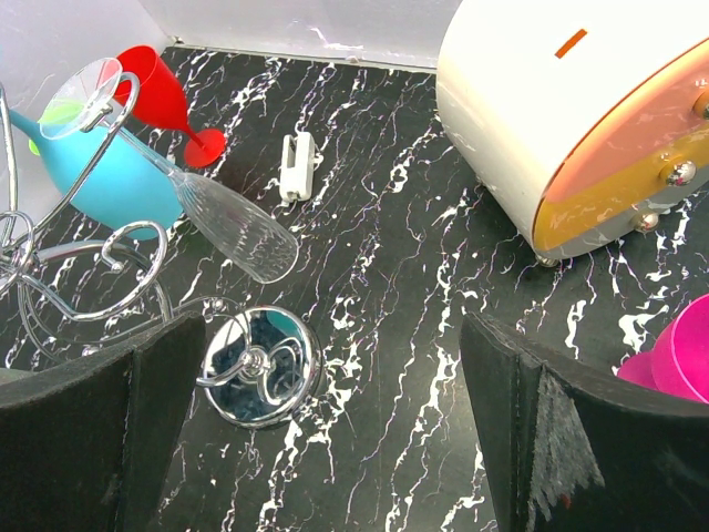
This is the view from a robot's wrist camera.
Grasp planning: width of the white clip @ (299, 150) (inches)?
Close to 1.7 in.
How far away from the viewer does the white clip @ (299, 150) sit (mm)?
I'd say 599 mm.
